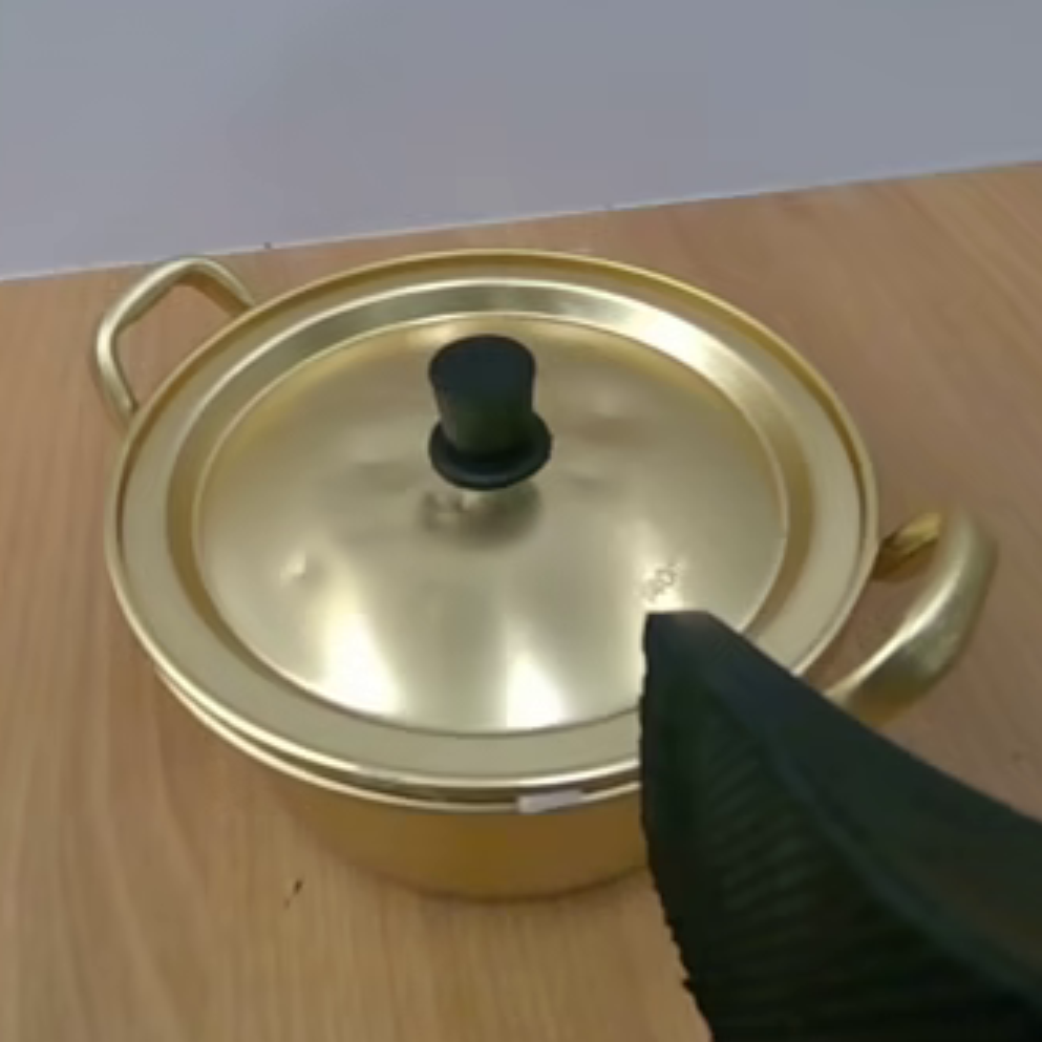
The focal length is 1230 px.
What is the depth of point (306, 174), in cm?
47.7
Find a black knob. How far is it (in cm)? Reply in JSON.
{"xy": [486, 413], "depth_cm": 25.8}
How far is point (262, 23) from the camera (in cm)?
43.7
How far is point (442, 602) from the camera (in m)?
0.246
